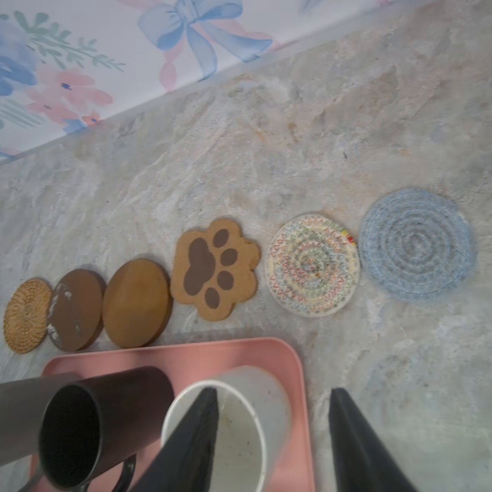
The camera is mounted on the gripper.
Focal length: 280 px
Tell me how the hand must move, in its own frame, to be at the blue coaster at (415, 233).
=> Right by 145 millimetres, down by 25 millimetres, forward by 186 millimetres
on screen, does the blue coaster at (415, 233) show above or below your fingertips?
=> Above
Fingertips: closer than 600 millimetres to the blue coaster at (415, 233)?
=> Yes
